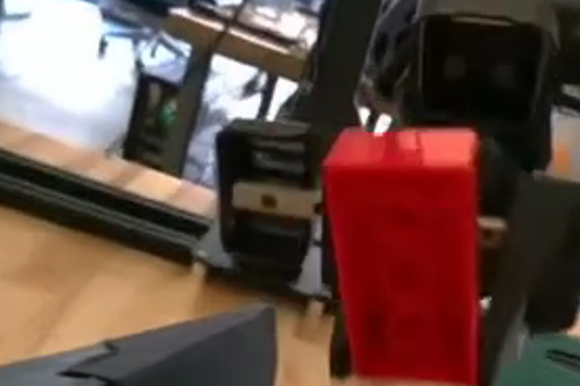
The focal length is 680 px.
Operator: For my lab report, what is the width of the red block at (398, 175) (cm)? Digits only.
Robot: 3.2
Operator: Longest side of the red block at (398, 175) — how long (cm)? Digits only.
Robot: 6.2
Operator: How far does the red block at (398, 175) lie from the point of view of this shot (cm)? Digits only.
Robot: 14.7
